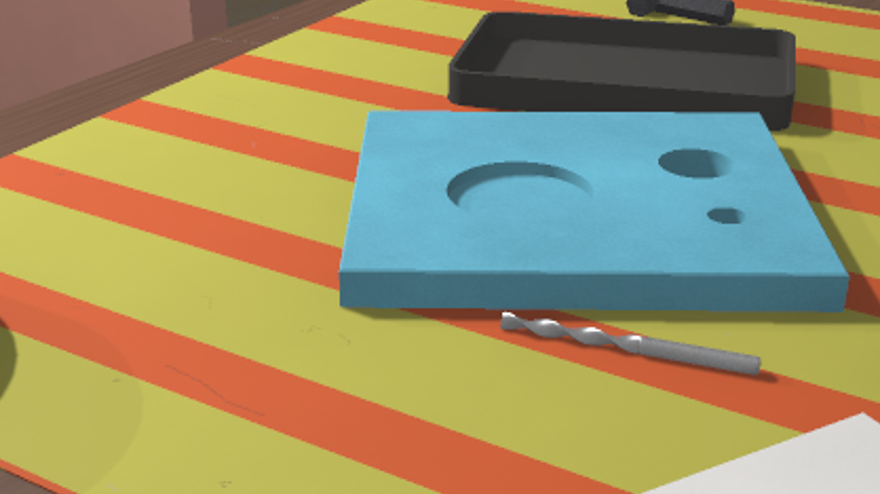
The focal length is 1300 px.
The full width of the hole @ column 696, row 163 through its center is 2 cm.
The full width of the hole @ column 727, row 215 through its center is 1 cm.
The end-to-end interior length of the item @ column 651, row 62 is 10 cm.
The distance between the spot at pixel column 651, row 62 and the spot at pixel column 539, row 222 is 15 cm.
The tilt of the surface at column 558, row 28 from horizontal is 89°.
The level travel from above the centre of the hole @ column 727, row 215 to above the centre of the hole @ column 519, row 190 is 5 cm.
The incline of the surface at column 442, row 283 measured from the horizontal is 89°.
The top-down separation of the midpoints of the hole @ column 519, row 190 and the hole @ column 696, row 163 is 5 cm.
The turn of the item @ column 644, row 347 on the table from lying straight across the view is 20°.
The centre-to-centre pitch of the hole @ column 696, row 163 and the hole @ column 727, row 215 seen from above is 3 cm.
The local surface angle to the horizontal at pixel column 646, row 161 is 1°.
